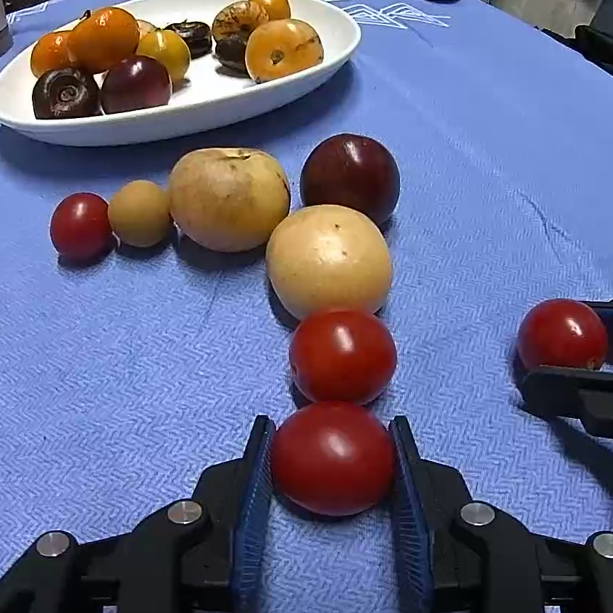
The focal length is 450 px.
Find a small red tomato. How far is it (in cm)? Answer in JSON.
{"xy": [332, 456], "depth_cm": 10.1}
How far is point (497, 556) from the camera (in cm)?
6.6
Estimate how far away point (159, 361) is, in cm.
14.1
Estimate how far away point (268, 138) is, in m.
0.22
